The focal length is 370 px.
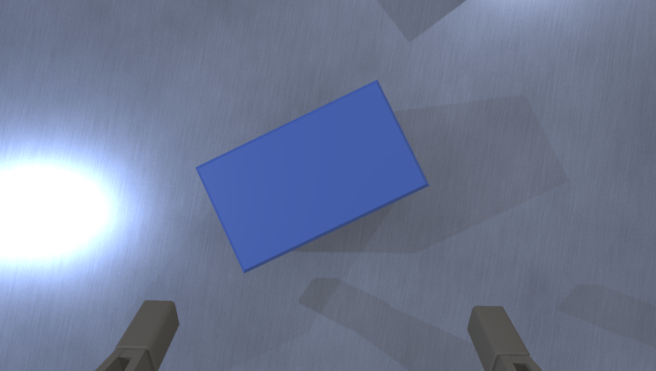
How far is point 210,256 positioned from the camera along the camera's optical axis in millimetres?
167

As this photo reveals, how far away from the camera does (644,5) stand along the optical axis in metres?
0.162

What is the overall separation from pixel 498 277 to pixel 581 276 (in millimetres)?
35

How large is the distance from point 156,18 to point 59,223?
0.104m

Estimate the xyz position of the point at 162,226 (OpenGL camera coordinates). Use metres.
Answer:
(-0.075, -0.019, -0.168)

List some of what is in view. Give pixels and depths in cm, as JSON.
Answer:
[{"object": "block", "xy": [312, 176], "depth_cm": 11.6}]

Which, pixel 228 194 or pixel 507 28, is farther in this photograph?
pixel 507 28

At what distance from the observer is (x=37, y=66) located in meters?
0.173

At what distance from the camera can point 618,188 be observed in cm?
16.0

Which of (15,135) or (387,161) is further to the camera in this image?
(15,135)

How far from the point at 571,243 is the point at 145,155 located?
0.630 feet

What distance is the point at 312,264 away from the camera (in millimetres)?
164

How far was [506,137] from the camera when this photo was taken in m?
0.163

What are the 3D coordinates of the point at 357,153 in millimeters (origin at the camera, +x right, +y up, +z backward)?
(9, 10, -115)

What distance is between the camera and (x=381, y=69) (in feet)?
0.545

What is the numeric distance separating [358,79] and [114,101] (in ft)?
0.368

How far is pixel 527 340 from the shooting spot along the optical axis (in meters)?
0.159
